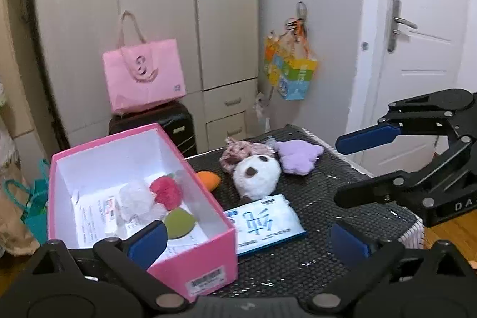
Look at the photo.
> To bring the pink box located at (91, 172) to the white plush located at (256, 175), should the robot move it toward the left or the right side of the image?
right
> Horizontally in the photo, is the path from the pink bag located at (144, 75) to the white plush to the right or to the left?
right
> Is the black suitcase located at (172, 115) positioned on the right or on the left of the teal bag located at (33, 217), as seen in the image?
right
